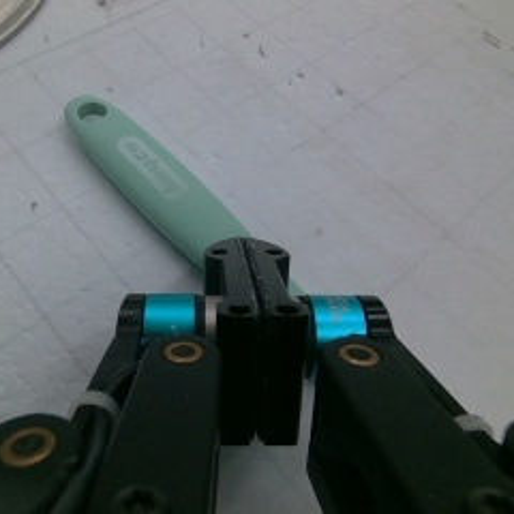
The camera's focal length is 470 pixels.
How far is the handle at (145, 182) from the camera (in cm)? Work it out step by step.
Actual size ≈ 1.7 cm
Edge pixels: (128, 200), (172, 156)
Apparent size = √((172 − 128)² + (200 − 156)²) = 62 px
Depth = focal length × actual size ÷ apparent size = 470 × 1.7 ÷ 62 = 12.9 cm
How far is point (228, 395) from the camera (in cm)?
7.7
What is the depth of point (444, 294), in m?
0.12
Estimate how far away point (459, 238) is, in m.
0.13
